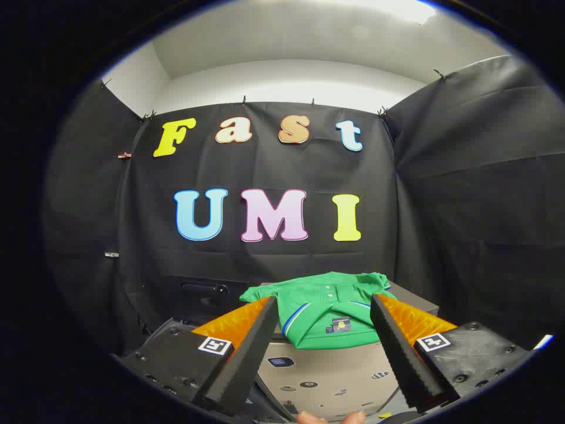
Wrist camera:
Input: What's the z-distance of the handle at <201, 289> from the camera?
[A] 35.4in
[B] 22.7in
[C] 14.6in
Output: [B]
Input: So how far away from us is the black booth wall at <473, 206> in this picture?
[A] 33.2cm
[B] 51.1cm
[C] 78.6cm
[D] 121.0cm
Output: [B]
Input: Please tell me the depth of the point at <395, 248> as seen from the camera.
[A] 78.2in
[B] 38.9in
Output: [B]
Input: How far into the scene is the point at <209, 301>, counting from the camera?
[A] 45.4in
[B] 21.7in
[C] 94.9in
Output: [B]
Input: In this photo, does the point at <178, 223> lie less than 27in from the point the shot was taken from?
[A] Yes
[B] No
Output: [B]
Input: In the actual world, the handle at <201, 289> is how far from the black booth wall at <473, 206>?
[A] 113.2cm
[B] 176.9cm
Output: [A]
